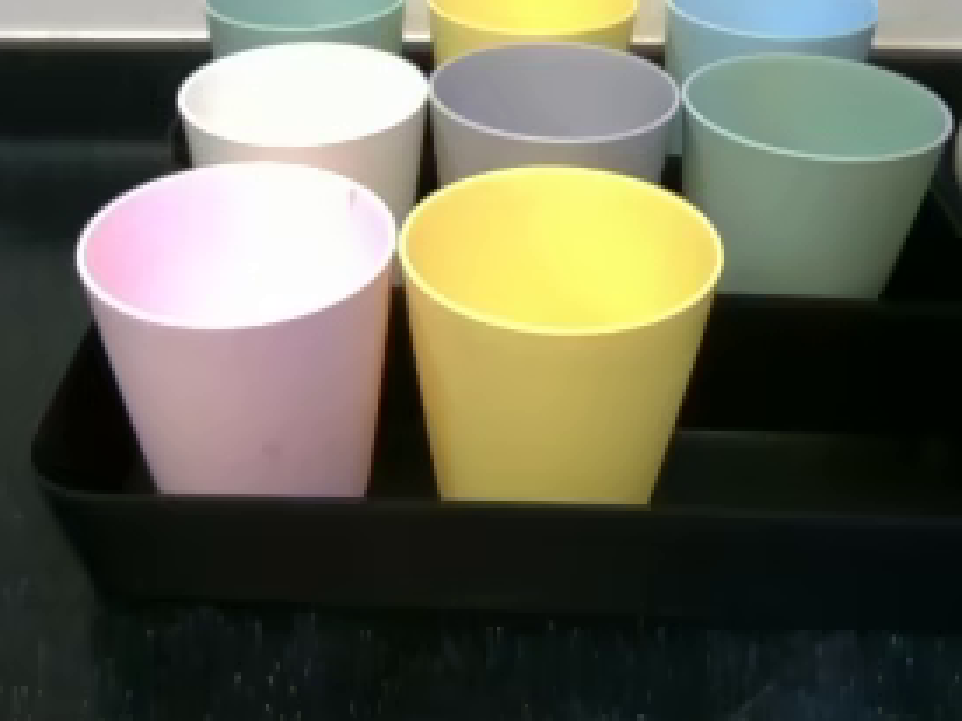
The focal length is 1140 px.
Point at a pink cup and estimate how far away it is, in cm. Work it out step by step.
Location: (239, 250)
Edges: (229, 490), (238, 164)
Span in pixels = √((238 − 229)² + (490 − 164)²) = 326 px
Actual span ≈ 8.5 cm
Depth = focal length × actual span ÷ span in pixels = 1140 × 8.5 ÷ 326 = 29.7 cm
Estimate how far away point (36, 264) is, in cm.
43.9
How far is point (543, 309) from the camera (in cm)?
31.4
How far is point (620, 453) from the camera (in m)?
0.27
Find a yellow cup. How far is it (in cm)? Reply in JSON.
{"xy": [557, 257], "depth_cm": 30.8}
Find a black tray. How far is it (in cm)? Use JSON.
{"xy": [799, 540], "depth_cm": 26.3}
